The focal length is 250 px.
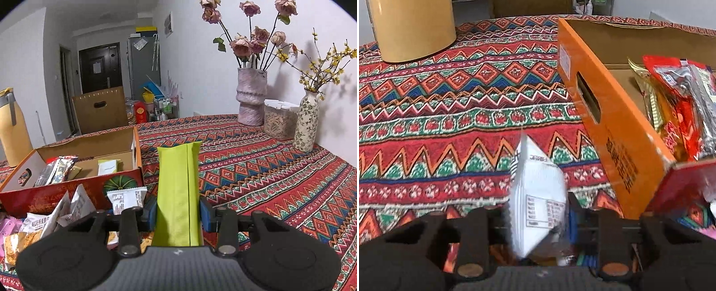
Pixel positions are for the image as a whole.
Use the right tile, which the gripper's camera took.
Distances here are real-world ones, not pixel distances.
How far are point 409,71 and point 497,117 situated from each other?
0.181 m

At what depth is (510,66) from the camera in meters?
0.311

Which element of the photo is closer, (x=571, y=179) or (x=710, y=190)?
(x=710, y=190)

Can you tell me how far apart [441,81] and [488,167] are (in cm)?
15.6

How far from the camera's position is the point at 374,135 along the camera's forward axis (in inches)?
8.63

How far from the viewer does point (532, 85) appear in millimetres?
280

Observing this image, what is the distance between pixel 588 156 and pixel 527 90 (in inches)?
4.37

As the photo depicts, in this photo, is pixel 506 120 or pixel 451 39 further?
pixel 451 39

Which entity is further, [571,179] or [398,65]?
[398,65]

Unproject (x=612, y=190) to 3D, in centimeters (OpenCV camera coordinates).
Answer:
(5.7, 3.4, 18.2)

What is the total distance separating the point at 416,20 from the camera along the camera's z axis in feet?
0.993

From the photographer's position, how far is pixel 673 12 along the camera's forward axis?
1.117 meters

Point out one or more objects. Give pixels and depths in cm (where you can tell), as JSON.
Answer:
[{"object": "white snack packet", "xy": [536, 197]}, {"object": "orange cardboard box", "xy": [601, 113], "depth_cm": 17.9}]

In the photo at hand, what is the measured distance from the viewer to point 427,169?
19.1 cm

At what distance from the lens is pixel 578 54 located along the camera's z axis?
203 mm

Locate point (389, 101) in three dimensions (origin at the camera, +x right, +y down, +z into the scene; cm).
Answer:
(-18.0, -5.2, 26.1)

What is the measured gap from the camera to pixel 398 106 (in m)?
0.253

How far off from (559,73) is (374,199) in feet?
0.780
